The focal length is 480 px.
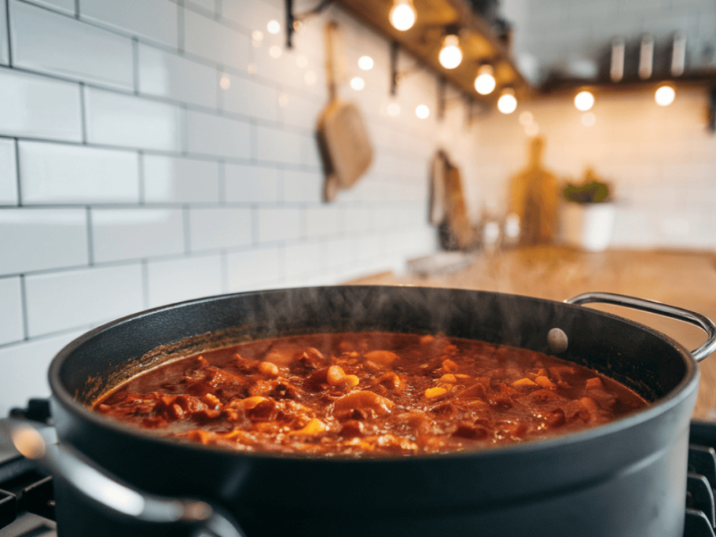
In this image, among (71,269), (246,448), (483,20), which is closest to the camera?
(246,448)

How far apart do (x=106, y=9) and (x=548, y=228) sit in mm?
3260

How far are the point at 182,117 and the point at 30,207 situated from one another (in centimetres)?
44

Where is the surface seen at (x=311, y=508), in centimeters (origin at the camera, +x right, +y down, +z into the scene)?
(-3, 17, 33)

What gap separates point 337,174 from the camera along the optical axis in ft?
5.87

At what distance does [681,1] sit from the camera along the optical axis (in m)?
3.21

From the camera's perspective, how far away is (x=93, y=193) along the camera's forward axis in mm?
981

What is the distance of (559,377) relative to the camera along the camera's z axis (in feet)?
2.59

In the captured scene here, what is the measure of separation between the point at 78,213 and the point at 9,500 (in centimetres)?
56

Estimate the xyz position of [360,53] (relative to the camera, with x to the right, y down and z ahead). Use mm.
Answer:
(9, -885, 1982)

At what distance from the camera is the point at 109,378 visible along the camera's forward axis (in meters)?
0.69

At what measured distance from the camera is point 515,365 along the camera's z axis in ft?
2.85

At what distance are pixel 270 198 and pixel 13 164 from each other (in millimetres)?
752

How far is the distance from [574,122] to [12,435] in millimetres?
3913

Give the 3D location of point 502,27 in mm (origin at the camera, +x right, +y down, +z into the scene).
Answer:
(767, -1280, 2556)

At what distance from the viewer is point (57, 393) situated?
404 millimetres

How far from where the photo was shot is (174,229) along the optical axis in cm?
119

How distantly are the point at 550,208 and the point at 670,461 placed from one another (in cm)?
339

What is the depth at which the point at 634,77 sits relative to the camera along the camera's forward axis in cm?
312

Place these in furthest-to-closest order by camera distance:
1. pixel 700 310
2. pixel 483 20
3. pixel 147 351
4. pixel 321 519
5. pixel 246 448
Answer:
1. pixel 483 20
2. pixel 700 310
3. pixel 147 351
4. pixel 246 448
5. pixel 321 519

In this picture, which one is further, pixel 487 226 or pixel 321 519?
pixel 487 226

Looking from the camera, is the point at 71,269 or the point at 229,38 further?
the point at 229,38

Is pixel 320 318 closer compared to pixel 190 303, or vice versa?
pixel 190 303
